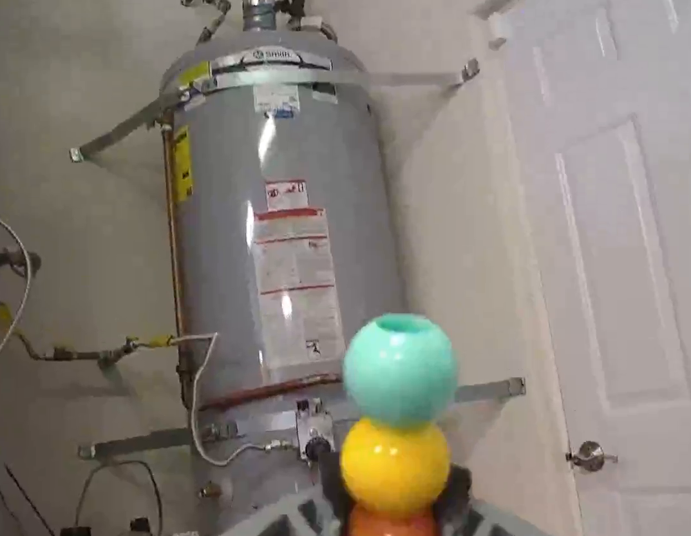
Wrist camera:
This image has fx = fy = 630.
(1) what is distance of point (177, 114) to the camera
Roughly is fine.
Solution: 1.7 meters.
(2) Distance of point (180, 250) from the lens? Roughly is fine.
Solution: 1.6 meters.
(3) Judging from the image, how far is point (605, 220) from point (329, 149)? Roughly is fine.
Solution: 0.7 meters.
